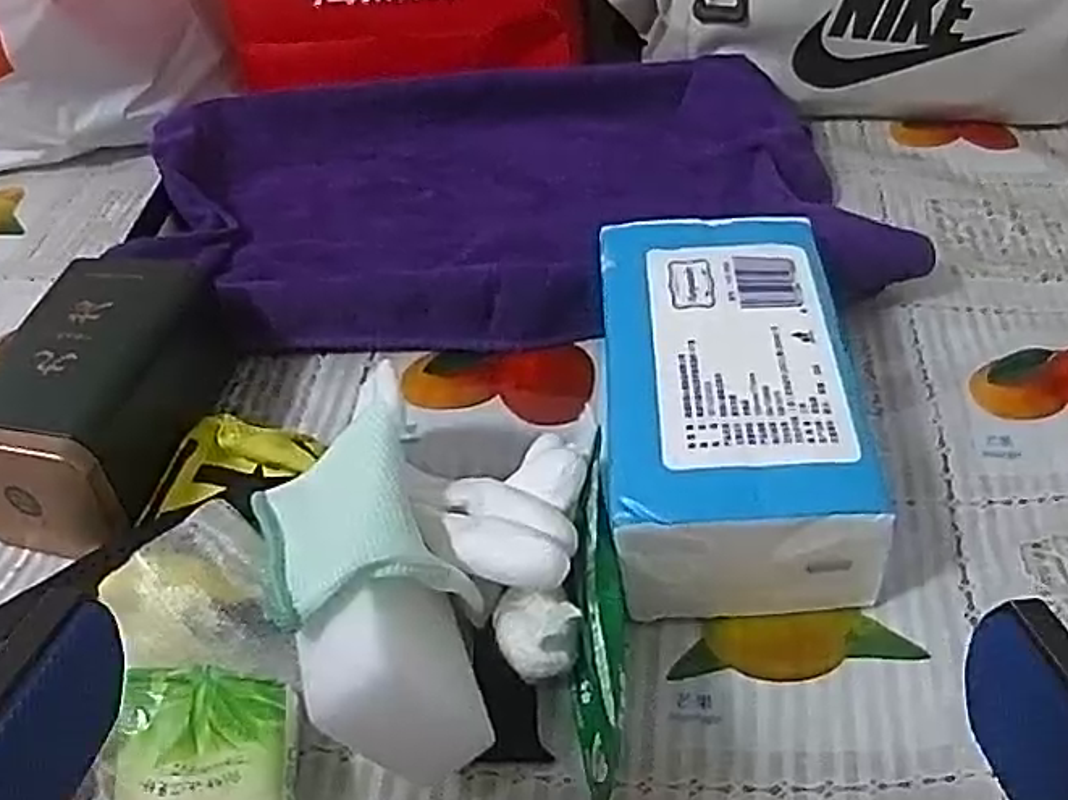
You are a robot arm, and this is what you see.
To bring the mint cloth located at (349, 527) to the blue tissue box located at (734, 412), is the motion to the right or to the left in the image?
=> Right.
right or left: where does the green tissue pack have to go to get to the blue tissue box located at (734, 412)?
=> Right.
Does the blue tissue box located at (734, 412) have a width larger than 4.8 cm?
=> Yep.
